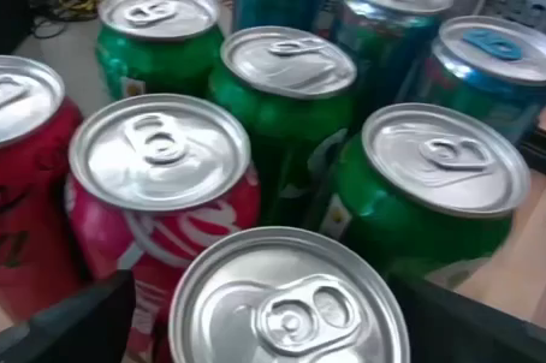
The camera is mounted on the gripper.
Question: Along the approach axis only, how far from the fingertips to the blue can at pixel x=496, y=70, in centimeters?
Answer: 6.4

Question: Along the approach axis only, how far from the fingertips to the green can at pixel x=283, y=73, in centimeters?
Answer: 6.4

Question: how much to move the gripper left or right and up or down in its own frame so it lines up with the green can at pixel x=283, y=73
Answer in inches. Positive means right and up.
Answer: [0.5, 2.3]

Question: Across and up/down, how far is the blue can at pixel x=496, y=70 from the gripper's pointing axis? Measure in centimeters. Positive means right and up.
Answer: [9.5, 5.9]

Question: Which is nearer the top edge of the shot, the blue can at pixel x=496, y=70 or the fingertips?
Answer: the blue can at pixel x=496, y=70

